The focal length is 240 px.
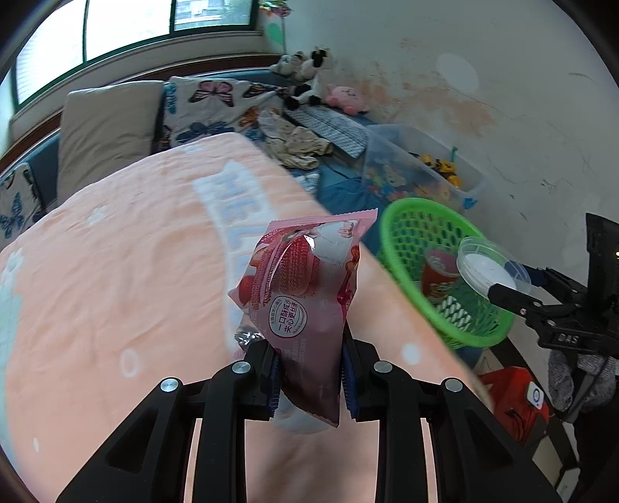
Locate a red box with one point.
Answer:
[515,402]

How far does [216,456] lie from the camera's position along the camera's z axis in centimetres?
4.1

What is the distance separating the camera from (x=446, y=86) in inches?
24.45

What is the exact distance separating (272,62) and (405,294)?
1.621 m

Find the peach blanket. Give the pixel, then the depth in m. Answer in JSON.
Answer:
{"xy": [116, 290], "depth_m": 0.204}

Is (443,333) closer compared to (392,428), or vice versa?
(392,428)

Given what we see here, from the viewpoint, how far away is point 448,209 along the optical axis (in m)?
0.382

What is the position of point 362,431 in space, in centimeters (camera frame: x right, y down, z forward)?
(4.7, 14.5, 16.5)

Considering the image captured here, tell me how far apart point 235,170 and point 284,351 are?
350 millimetres

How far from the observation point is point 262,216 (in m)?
0.304

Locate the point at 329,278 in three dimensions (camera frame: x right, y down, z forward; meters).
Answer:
(0.009, 0.007, 0.104)

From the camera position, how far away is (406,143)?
2.942ft

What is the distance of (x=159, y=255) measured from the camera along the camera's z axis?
242 mm

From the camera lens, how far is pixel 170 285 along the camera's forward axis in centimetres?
22.2

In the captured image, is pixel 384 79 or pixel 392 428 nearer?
pixel 392 428

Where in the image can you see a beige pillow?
[105, 132]

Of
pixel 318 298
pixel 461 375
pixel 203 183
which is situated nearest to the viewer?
pixel 318 298

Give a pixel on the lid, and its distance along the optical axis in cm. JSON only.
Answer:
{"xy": [489, 271], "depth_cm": 19.6}

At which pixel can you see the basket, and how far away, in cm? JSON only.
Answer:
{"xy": [406, 221], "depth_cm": 38.8}

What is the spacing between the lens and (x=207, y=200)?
1.017ft

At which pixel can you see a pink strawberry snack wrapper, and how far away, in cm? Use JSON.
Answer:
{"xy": [306, 286], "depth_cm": 10.2}

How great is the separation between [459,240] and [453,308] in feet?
0.456

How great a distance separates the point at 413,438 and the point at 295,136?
1.086 meters
